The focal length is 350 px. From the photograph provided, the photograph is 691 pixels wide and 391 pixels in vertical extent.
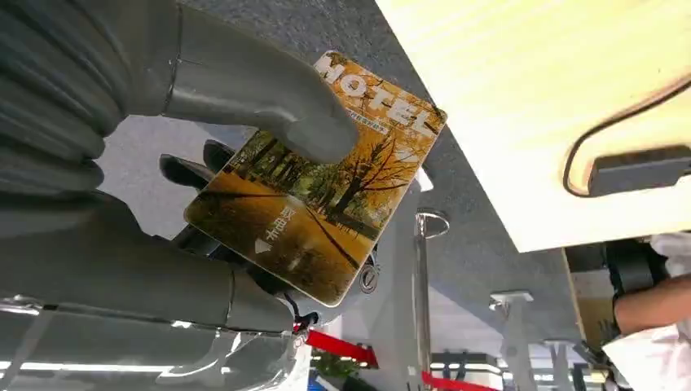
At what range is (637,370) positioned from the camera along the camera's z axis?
74.6 centimetres

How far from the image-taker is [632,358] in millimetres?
749

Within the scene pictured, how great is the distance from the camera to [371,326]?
145.8 cm

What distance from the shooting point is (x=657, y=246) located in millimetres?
755

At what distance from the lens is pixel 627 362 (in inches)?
29.82
